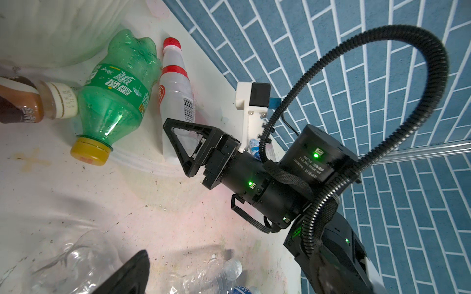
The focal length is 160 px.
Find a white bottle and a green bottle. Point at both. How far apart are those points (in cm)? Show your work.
White bottle: pixel (175, 95), depth ≈ 25.0 cm
Green bottle: pixel (115, 93), depth ≈ 17.0 cm
Difference across the image ≈ 4.5 cm
Depth difference = 25.0 - 17.0 = 8.0 cm
Total distance = √(difference across the image² + depth difference²) = √(4.5² + 8.0²) = 9.2 cm
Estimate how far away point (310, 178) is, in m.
0.15
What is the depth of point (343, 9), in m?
0.31
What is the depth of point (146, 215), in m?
0.23
